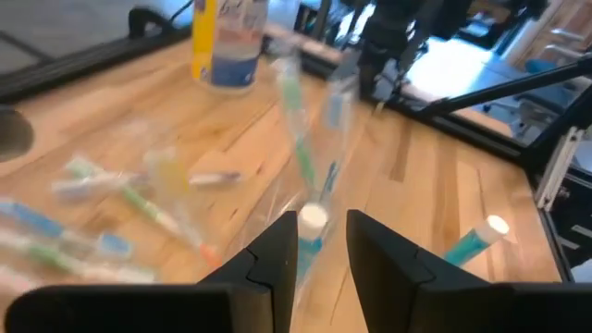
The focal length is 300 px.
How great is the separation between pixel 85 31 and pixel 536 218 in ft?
8.914

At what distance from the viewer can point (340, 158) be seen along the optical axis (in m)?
0.464

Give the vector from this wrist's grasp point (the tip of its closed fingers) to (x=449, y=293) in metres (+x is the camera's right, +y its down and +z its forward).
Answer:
(0.014, 0.001, -0.062)

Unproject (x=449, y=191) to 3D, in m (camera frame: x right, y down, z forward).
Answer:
(0.243, 0.035, 0.479)

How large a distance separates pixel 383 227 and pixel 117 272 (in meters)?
0.265

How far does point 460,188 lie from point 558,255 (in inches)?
6.28

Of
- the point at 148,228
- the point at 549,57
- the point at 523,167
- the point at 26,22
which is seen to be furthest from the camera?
the point at 549,57

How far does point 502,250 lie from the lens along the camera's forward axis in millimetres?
414

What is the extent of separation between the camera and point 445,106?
59.1cm

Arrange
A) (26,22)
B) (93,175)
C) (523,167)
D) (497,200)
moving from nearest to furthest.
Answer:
(93,175) → (497,200) → (523,167) → (26,22)

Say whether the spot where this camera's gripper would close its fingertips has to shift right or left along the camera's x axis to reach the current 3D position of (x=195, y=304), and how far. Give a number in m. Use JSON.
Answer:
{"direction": "left", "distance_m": 0.022}

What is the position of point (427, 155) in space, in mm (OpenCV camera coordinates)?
(234, -24, 538)

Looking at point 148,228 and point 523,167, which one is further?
point 523,167

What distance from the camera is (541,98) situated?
2024mm

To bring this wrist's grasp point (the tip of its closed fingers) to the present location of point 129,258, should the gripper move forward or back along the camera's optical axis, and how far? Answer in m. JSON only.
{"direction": "forward", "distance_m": 0.166}

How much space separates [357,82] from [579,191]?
1.584 feet

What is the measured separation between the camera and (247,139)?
0.442 meters

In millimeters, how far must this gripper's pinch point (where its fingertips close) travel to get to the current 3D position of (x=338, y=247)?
249

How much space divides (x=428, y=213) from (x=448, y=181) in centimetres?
10.2

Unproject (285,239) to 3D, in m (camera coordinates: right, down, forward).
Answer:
(-0.003, 0.019, 0.080)

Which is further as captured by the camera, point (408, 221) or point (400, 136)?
point (400, 136)

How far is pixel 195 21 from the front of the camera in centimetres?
43.6

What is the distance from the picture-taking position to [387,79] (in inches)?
24.19

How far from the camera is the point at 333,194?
0.405m

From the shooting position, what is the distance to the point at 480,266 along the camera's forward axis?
380 millimetres

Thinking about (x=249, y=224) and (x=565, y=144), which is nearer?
(x=249, y=224)

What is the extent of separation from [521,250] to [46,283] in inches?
21.87
